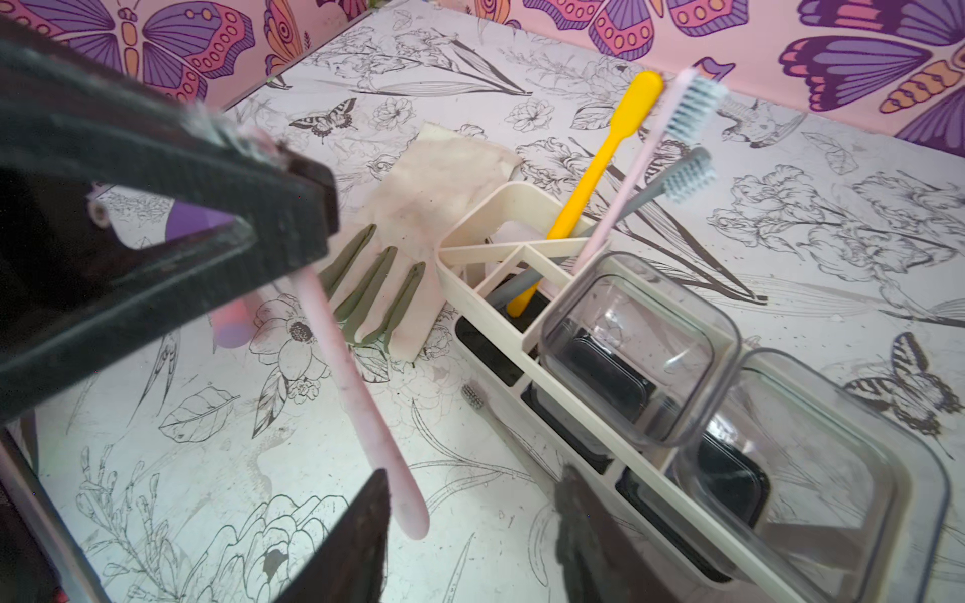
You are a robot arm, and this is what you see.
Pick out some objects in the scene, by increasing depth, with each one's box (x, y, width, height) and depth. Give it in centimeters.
1. yellow toothbrush: [507, 71, 157, 247], 14.2 cm
2. gray toothbrush: [486, 147, 230, 161], 15.1 cm
3. gray toothbrush: [460, 383, 96, 121], 23.2 cm
4. green clip: [361, 262, 65, 84], 28.9 cm
5. green clip: [334, 247, 62, 75], 29.2 cm
6. green clip: [342, 246, 56, 98], 30.9 cm
7. beige cloth: [328, 123, 194, 238], 36.7 cm

